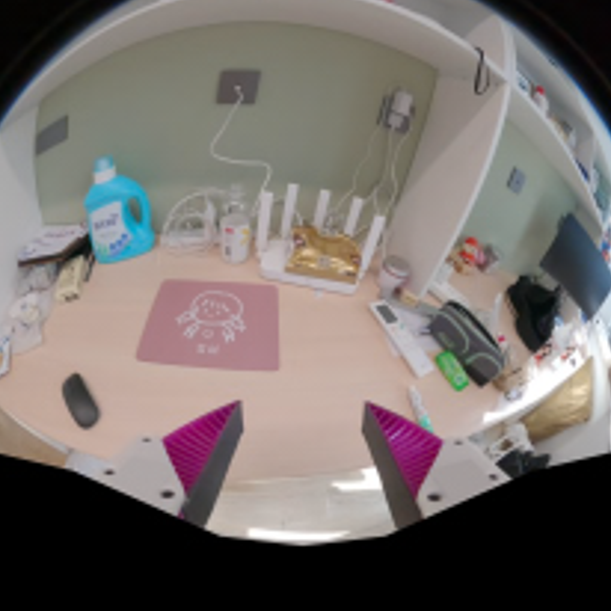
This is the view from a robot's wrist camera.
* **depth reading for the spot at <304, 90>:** 42.7 centimeters
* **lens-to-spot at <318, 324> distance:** 51.5 centimeters
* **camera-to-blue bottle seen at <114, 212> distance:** 44.2 centimeters
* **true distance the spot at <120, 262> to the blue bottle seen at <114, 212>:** 14.4 centimeters
